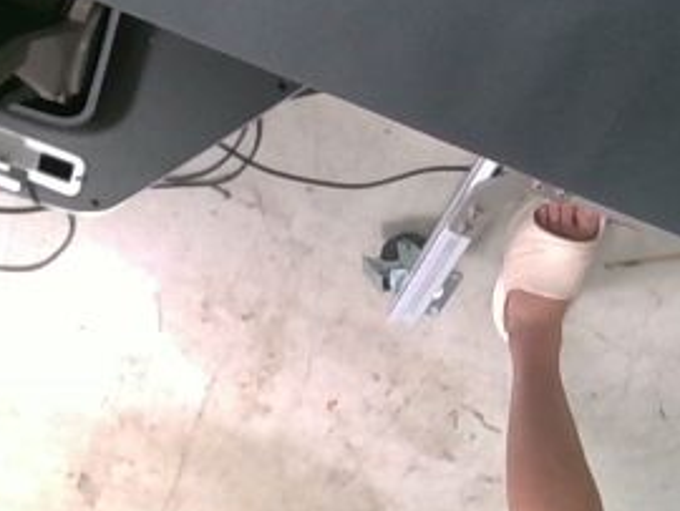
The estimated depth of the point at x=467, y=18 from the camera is 229 millimeters.
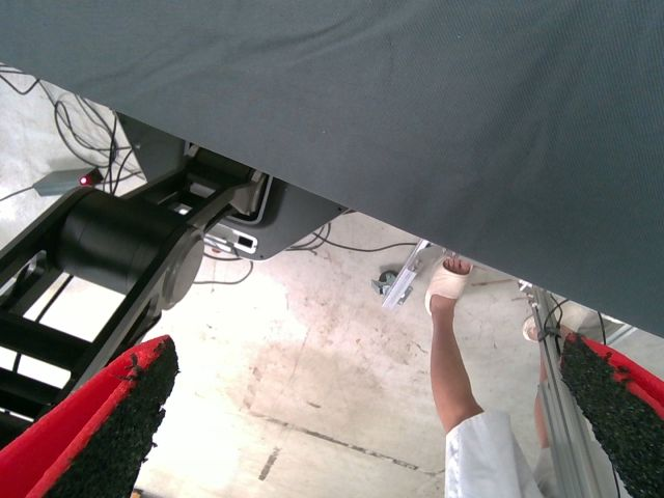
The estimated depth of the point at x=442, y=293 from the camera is 1163 millimeters.
